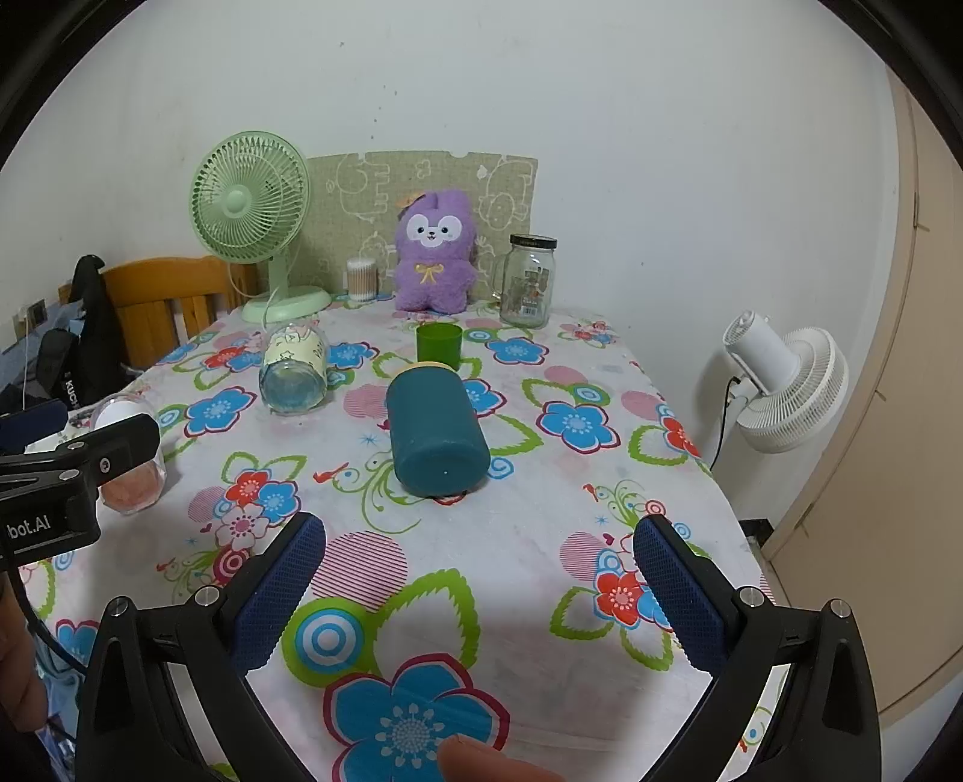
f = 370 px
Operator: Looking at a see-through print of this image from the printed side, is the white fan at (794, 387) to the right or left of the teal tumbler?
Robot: right
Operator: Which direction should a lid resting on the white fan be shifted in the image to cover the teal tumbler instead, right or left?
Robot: left
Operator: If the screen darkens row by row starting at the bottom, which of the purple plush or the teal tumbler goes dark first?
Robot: the teal tumbler
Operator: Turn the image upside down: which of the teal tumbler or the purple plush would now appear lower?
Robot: the purple plush
